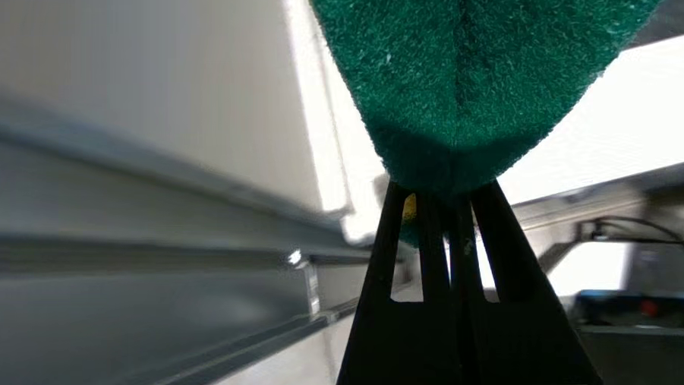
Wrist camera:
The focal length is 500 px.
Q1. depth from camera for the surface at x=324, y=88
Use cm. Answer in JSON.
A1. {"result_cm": 44.6}

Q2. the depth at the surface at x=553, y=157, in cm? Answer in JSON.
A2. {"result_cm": 39.8}

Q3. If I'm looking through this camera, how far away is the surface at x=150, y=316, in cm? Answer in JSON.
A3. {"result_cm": 26.3}

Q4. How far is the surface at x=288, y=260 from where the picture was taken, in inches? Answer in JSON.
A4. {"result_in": 16.1}

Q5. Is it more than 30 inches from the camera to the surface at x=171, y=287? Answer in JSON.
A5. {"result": false}

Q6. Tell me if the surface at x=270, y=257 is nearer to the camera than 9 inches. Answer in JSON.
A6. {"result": false}

